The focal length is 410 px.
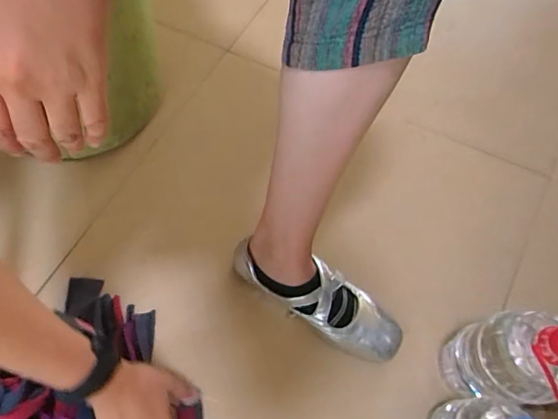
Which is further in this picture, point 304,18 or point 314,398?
point 314,398

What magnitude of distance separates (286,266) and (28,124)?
35.6cm

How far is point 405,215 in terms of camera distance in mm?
810

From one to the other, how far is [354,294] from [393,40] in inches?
13.42

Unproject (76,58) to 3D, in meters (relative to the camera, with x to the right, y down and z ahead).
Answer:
(-0.107, -0.079, 0.215)

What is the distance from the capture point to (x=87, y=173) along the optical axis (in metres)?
0.686

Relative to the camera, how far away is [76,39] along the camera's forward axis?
0.209m

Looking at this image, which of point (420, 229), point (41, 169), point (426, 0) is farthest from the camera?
point (420, 229)

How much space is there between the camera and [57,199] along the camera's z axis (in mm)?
653

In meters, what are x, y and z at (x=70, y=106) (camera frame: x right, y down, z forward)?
(-0.125, -0.061, 0.239)

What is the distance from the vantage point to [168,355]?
0.543 meters

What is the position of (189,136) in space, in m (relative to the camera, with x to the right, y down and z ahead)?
(-0.171, -0.132, 0.771)

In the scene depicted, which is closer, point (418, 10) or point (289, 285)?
point (418, 10)

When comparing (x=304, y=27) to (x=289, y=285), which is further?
(x=289, y=285)

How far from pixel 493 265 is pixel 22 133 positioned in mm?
675

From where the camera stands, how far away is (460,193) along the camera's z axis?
2.750ft

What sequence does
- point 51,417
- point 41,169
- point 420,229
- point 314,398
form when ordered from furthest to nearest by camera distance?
point 420,229
point 41,169
point 314,398
point 51,417

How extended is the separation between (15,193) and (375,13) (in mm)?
594

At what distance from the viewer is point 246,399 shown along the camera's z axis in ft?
1.759

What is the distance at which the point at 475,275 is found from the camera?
686mm

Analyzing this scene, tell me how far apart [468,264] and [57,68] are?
66.1 cm

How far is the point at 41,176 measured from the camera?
655mm

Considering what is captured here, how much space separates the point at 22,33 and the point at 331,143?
278mm
